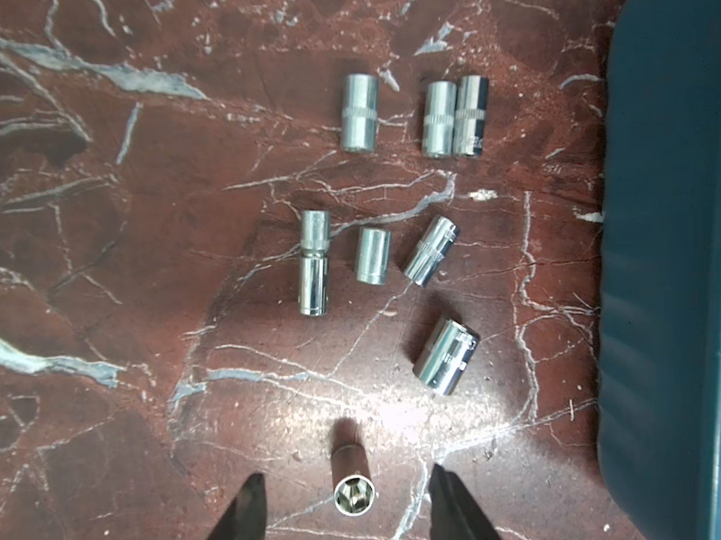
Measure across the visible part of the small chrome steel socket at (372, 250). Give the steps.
Physical span ~ 1.9 cm
Edge pixels: (370, 284), (375, 228)
Span in the image = sqrt((375 - 370)**2 + (284 - 228)**2) = 56 px
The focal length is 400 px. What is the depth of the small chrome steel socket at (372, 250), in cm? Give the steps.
Distance = focal length * physical span / span in the image = 400 * 1.9 / 56 = 13.6 cm
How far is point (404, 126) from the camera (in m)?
0.15
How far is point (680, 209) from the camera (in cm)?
11.5
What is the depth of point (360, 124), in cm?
13.8
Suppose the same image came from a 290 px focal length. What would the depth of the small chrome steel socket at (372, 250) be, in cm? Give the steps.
Distance = focal length * physical span / span in the image = 290 * 1.9 / 56 = 9.8 cm
